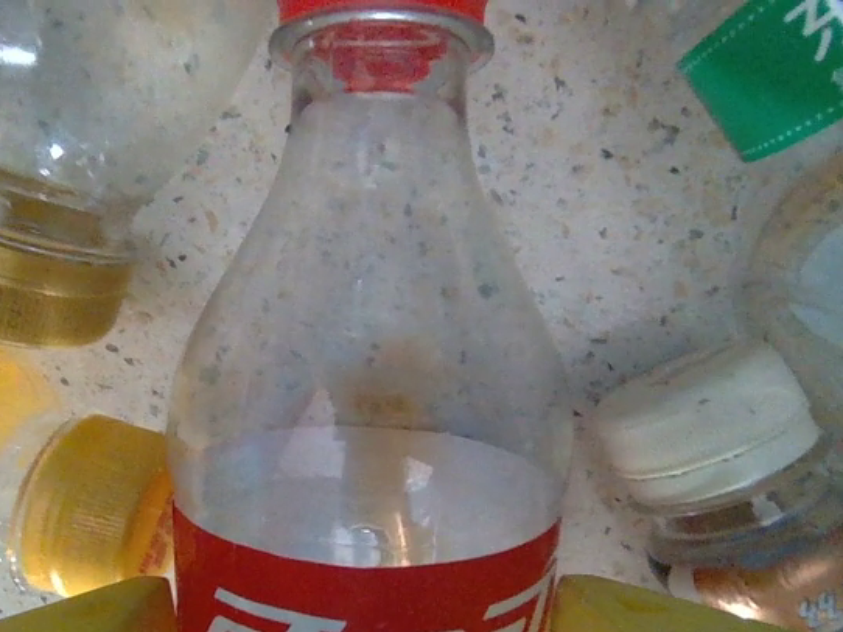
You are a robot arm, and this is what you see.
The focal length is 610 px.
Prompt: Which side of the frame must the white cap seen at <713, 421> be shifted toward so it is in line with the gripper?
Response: left

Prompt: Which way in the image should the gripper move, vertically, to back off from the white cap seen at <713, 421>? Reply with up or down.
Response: down

